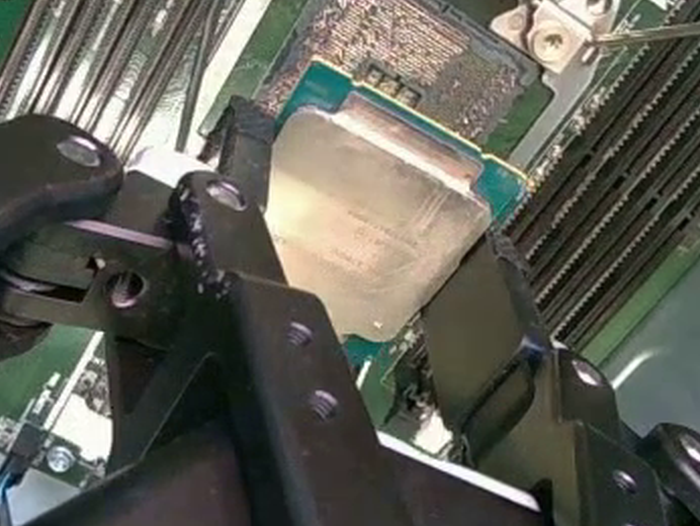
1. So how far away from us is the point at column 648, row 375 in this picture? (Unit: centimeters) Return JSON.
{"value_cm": 20.5}
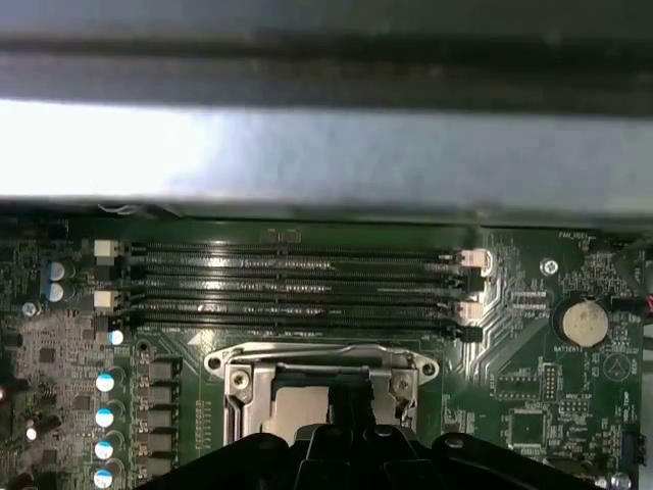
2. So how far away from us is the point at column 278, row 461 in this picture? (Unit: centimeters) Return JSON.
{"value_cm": 10.1}
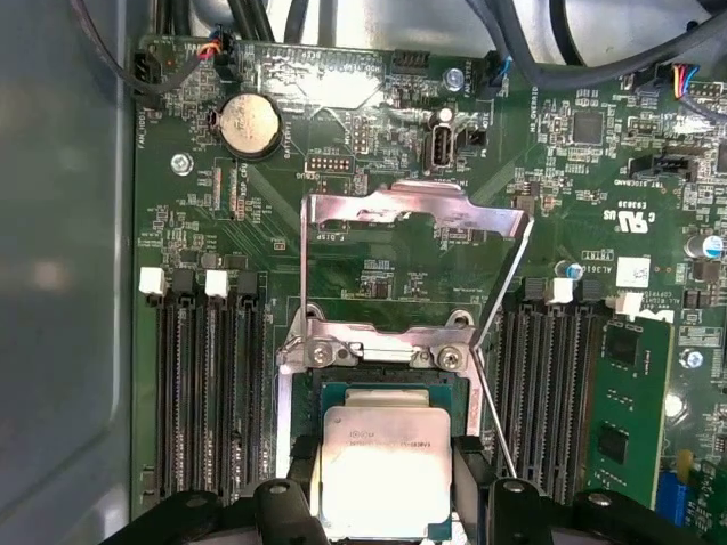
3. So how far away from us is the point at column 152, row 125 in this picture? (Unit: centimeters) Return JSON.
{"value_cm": 15.7}
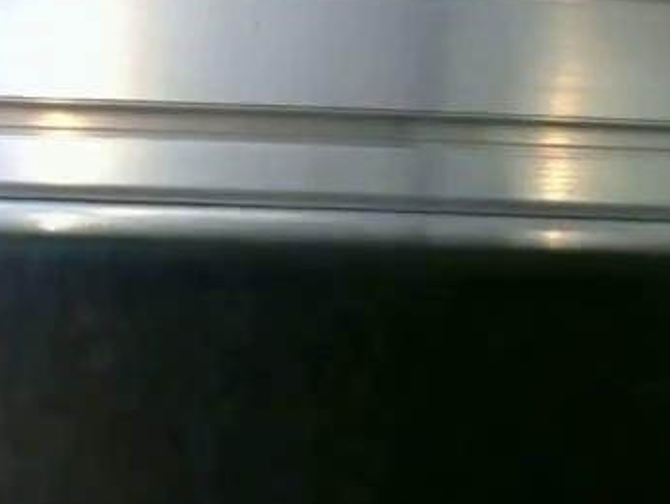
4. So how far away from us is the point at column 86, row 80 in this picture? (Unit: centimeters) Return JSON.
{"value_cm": 19.5}
